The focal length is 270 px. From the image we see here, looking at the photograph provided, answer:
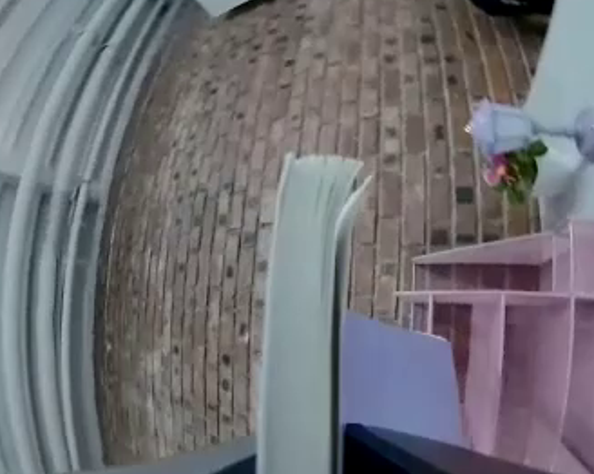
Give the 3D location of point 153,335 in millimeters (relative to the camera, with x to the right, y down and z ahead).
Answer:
(-564, 359, 963)

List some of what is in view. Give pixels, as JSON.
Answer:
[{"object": "notebook", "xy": [306, 319]}, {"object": "organizer", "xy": [540, 346]}]

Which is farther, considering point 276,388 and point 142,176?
point 142,176

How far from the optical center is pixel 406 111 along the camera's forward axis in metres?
0.693

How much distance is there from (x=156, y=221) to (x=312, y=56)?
0.852 metres

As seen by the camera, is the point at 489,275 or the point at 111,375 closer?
the point at 489,275

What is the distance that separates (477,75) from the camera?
2.048 ft

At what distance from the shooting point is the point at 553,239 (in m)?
0.263

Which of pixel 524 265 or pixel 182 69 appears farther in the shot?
pixel 182 69

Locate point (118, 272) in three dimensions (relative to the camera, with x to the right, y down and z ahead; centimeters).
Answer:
(-83.4, 13.7, 118.1)

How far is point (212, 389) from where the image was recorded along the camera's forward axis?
30.28 inches

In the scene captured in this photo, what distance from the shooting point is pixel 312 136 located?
81.4 cm

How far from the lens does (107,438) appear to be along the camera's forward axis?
1046 mm

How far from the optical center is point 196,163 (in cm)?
104.9

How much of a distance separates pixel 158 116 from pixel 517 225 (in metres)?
1.554

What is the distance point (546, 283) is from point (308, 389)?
588mm

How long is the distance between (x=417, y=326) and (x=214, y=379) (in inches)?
24.78

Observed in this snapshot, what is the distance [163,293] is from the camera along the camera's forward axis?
3.191ft
